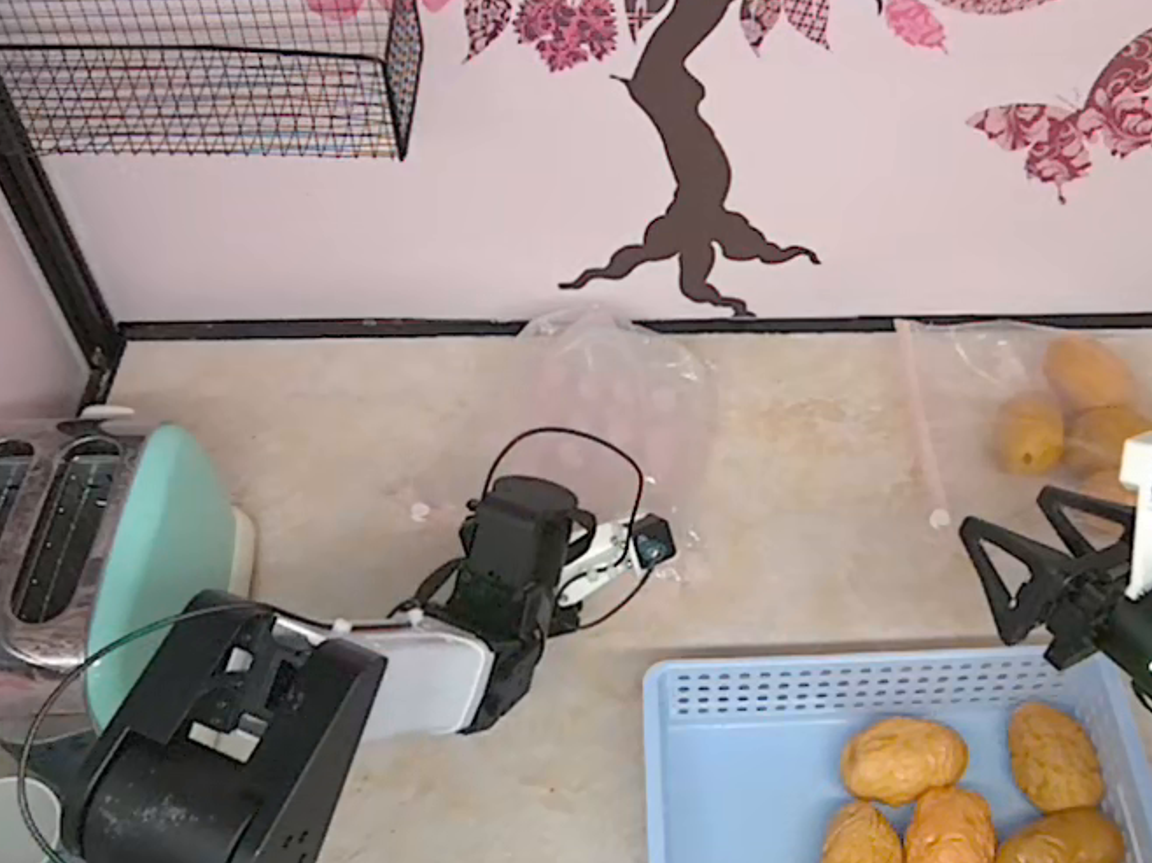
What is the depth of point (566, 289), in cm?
124.8
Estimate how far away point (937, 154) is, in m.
1.15
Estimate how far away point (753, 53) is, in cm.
106.9
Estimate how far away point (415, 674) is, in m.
0.66
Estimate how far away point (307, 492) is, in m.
1.11
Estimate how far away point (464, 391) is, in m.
1.19
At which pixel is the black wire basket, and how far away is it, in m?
(275, 49), 0.803 m
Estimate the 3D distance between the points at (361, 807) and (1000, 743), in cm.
47.6
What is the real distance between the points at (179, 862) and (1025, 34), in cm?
89.7
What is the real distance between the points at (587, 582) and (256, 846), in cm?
42.5
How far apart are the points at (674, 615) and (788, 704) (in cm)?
12.7
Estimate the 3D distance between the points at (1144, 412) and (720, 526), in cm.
38.6
